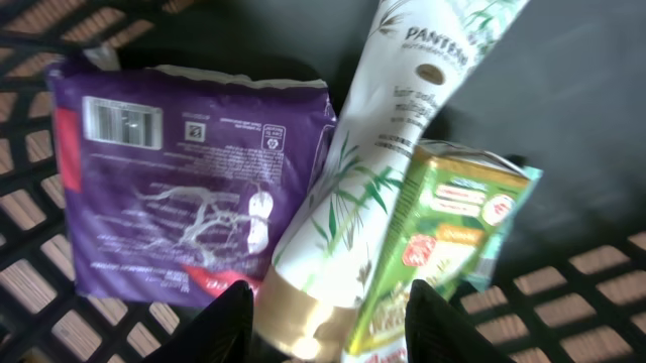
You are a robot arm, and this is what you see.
Does the flat purple packet near (192, 182) fit in 6 cm of space side to side? Return a boolean.
false
From the camera, how far is the white bottle? Answer in centimeters.
roughly 12.6 cm
If you stretched a string from the green packet near (456, 230) straight to the white bottle near (375, 171), how long would it be? Answer in centimeters.
roughly 5.3 cm
